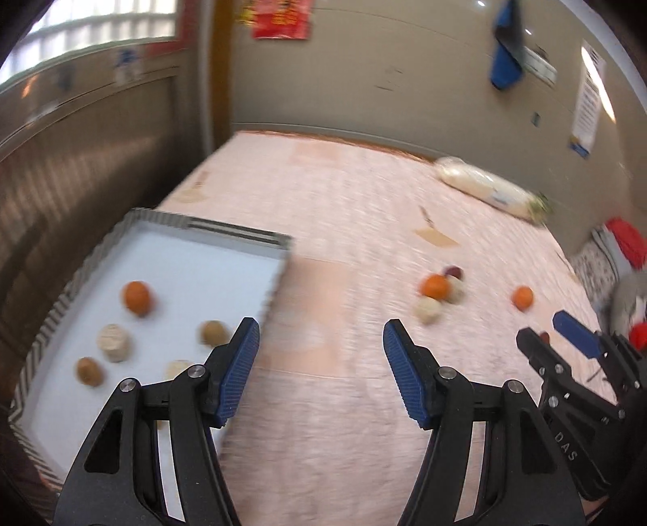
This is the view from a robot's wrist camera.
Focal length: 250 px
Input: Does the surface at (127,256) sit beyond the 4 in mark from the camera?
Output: Yes.
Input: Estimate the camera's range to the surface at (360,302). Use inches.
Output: The surface at (360,302) sits about 9.9 in away.
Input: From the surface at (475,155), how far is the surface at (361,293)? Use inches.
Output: 30.0 in or so.
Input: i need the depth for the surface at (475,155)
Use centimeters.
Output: The depth is 67.8 cm.
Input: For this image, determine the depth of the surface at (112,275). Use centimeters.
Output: Around 22.3 cm.
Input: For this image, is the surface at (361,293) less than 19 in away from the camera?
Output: Yes.
